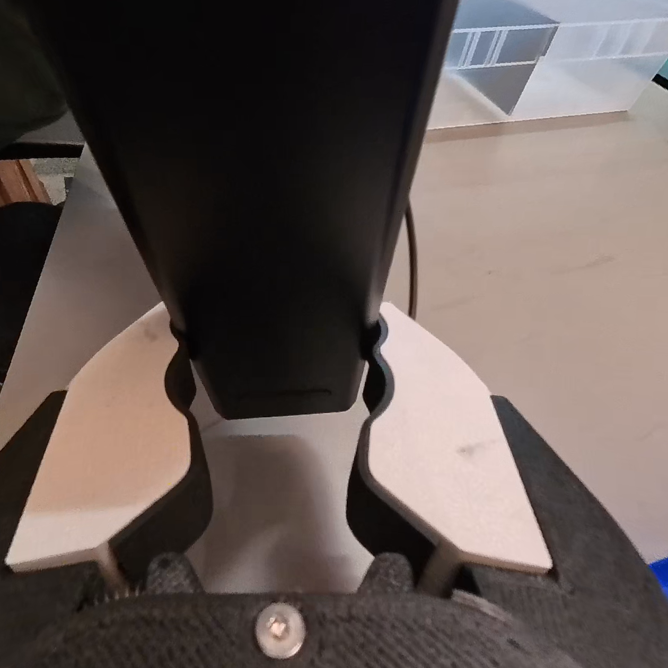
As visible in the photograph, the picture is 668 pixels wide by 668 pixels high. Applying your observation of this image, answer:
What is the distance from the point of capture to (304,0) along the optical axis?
1.90 inches

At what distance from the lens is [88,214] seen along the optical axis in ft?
0.876

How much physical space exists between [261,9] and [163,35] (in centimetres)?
1.2

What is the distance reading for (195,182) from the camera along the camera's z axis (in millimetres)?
66

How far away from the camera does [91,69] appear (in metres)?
0.050

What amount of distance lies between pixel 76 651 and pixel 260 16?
0.076 meters

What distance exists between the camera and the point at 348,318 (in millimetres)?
102

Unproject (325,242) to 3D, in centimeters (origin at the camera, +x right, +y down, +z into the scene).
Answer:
(-0.2, -1.7, 8.0)

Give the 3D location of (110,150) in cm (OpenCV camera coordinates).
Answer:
(-3.4, -2.7, 5.9)

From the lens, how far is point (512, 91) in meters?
0.389

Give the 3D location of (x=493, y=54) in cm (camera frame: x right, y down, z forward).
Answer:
(12.0, -22.0, 35.3)

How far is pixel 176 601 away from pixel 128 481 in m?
0.024

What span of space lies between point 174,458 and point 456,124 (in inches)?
16.17

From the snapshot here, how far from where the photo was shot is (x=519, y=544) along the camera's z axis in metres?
0.067

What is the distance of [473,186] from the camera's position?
0.340 metres

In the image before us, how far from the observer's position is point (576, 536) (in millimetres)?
70
